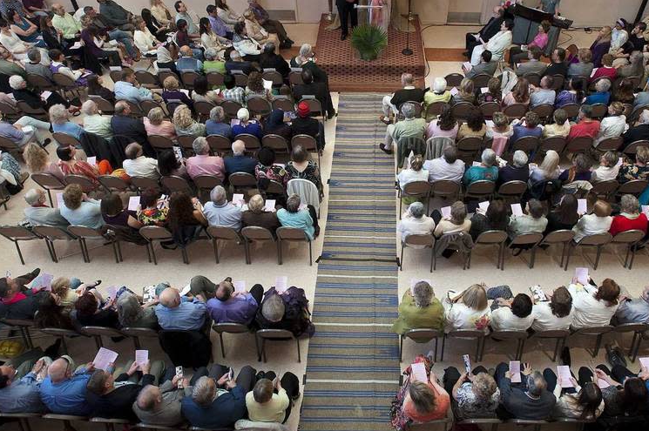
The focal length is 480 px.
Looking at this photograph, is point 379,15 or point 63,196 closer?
point 63,196

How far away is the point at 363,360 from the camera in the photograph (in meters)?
6.07

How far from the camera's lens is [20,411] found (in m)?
5.13

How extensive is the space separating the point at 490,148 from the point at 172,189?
495cm

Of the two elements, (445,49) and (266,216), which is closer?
(266,216)

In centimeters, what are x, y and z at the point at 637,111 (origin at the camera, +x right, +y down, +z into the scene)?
(570, -190, 815)

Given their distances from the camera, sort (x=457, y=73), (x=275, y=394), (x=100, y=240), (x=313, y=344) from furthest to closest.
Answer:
(x=457, y=73) > (x=100, y=240) > (x=313, y=344) > (x=275, y=394)

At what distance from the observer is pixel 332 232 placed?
24.9ft

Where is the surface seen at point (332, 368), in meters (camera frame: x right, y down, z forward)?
(0.12, 1.84, 6.02)

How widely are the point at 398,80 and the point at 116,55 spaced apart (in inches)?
255

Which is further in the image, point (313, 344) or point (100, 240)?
point (100, 240)

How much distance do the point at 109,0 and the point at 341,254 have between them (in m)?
9.96

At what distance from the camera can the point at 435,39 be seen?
12.8m

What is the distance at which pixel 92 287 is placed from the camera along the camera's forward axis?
630cm

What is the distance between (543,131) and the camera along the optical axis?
25.1ft

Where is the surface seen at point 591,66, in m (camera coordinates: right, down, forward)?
(5.40, -3.01, 9.07)

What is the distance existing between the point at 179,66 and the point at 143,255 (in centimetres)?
445

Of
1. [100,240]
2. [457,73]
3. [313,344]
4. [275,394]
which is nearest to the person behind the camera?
[275,394]

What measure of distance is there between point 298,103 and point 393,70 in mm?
3501

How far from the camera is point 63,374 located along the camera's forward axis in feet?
16.5

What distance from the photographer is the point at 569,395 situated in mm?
4609

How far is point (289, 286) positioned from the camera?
22.5ft

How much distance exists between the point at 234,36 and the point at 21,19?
18.7 feet
